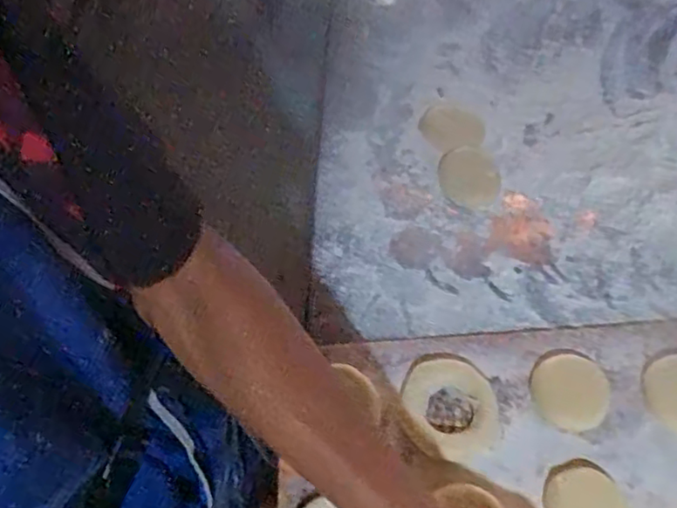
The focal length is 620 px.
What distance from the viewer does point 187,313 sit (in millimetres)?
381

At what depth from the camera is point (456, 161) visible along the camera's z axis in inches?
24.36

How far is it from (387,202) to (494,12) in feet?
1.001

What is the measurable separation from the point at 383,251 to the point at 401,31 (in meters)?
0.303

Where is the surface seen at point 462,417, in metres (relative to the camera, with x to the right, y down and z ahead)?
(0.099, 0.130, 0.496)

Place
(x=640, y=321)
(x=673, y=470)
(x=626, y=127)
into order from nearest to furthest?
(x=673, y=470)
(x=640, y=321)
(x=626, y=127)

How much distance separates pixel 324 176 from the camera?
62.6cm

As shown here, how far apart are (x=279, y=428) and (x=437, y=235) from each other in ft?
0.872

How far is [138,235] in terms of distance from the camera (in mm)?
367

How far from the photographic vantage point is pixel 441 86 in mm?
676

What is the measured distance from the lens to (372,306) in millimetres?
553

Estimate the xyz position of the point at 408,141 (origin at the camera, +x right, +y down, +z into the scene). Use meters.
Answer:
(0.072, -0.115, 0.638)

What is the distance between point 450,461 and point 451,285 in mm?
155

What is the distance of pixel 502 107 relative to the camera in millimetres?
656

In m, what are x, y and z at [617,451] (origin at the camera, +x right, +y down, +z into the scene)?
(0.216, 0.153, 0.482)

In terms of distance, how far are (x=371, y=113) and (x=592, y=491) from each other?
0.410m

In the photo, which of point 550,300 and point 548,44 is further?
point 548,44

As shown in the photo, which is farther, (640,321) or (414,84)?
(414,84)

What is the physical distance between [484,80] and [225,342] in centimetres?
44.0

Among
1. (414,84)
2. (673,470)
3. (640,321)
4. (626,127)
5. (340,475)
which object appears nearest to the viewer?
(340,475)

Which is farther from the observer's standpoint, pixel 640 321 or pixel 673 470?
pixel 640 321

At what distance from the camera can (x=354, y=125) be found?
653 mm

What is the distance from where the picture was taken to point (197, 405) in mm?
418
